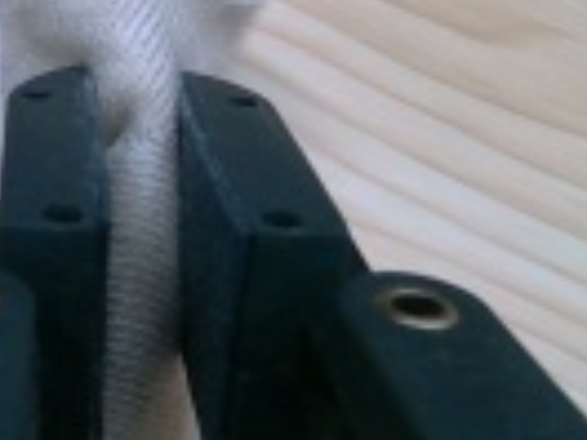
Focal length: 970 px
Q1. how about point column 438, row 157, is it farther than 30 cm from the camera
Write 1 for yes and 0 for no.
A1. 0

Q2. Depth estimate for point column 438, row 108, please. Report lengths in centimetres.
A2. 18.5 cm.

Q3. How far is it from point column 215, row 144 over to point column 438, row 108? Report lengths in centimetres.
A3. 10.4 cm.

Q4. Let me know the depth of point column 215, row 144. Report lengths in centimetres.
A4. 8.7 cm.

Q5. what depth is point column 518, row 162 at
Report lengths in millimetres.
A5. 182 mm.

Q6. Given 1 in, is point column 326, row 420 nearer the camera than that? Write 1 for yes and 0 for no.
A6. 0

